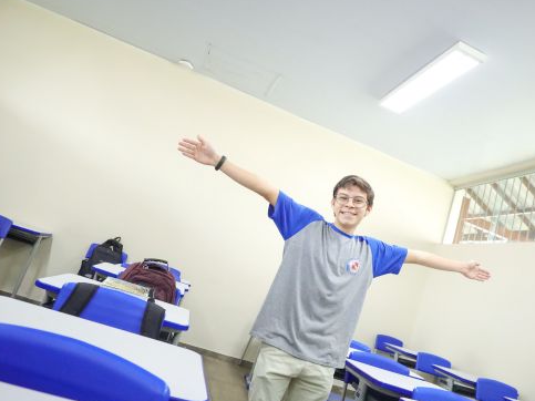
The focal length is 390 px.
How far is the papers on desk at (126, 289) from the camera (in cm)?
211.7
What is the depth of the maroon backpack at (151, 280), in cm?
253.9
